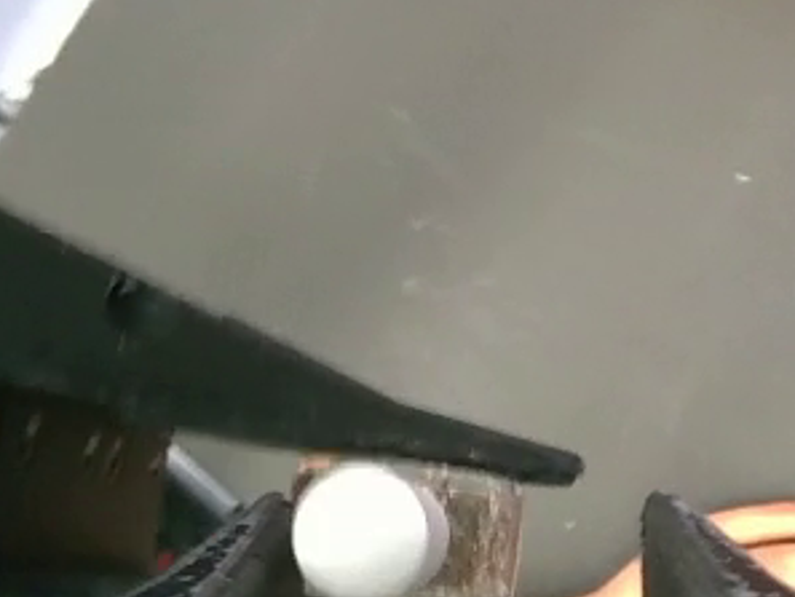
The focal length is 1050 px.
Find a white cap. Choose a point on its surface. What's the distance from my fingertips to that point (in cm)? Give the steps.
Where the fingertips would meet: pixel (474, 513), depth ≈ 14.9 cm
White cap: pixel (368, 528), depth ≈ 11.9 cm
Ahead = object depth - fingertip depth = 11.9 - 14.9 = -3.0 cm
Right of the fingertips ≈ -1.1 cm
Down from the fingertips ≈ -0.2 cm
Distance = √(ahead² + right² + down²) = √((-3.0)² + (-1.1)² + (-0.2)²) = 3.2 cm
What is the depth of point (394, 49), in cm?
56.9
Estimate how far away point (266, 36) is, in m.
0.60
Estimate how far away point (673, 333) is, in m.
0.50
